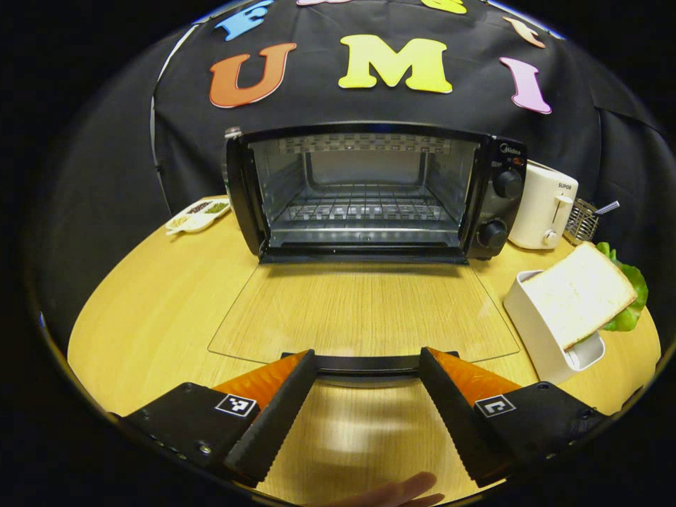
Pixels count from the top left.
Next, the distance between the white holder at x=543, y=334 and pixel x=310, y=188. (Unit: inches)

Around 16.5 in.

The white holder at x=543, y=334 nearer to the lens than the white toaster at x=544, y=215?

yes

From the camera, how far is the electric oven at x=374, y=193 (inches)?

It's 15.0 in away.

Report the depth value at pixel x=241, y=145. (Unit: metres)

Its depth is about 0.193 m.

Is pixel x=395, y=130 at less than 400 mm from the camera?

yes

